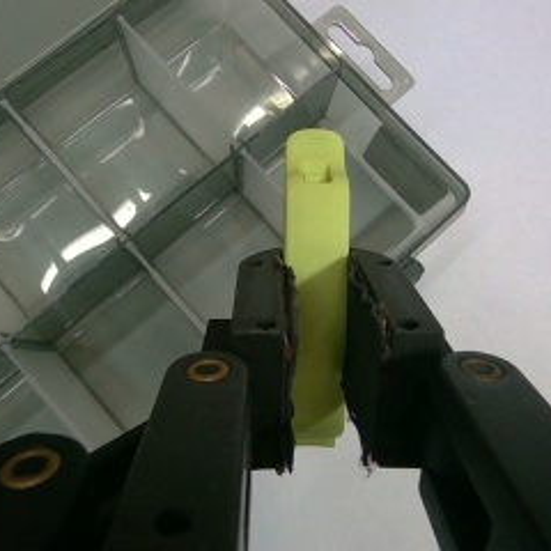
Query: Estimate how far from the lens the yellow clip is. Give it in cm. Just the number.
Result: 8.7
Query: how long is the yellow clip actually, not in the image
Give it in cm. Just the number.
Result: 5.8
